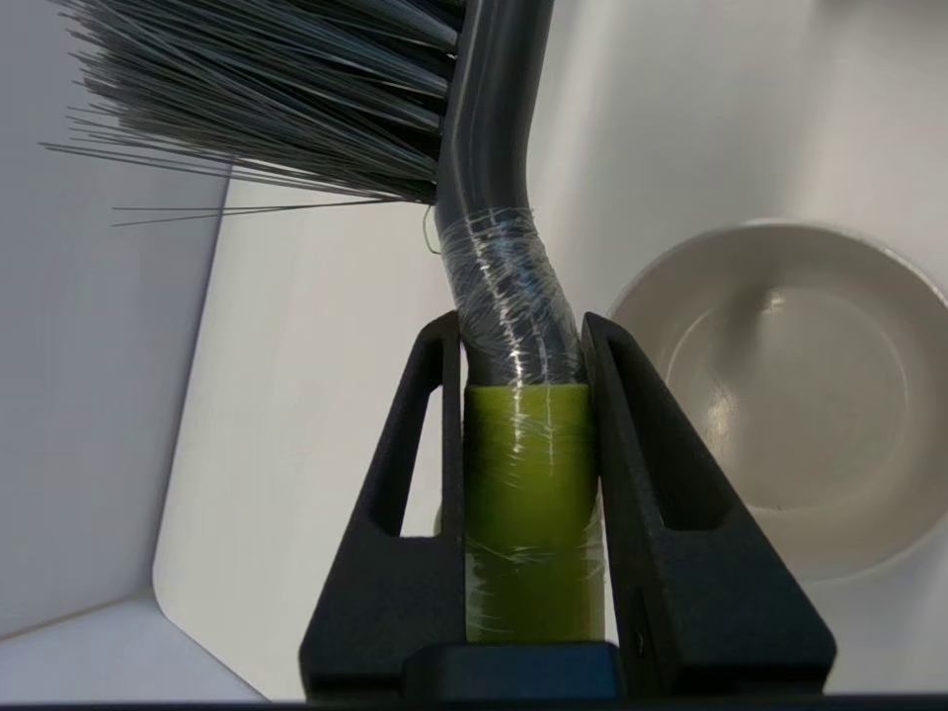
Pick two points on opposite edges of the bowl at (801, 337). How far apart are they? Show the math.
Physical size ≈ 12.6 cm
Opposite edges: (723, 229), (934, 527)
Size in pixels = sqrt((934 - 723)^2 + (527 - 229)^2) = 365 px
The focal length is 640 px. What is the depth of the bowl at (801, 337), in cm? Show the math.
Depth = focal length * physical size / size in pixels = 640 * 12.6 / 365 = 22.1 cm
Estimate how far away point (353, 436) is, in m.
0.361
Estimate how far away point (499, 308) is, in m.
0.110
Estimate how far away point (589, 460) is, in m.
0.106
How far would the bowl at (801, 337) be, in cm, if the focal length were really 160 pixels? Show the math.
Depth = focal length * physical size / size in pixels = 160 * 12.6 / 365 = 5.5 cm
